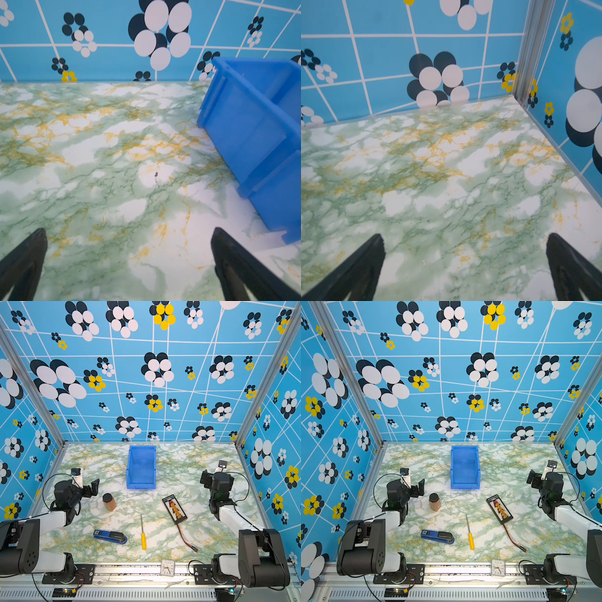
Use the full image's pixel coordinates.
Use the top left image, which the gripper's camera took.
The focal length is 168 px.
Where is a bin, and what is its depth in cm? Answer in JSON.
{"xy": [254, 135], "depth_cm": 22.1}
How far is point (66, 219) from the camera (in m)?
0.199
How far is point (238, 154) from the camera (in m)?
0.250
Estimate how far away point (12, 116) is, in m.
0.304
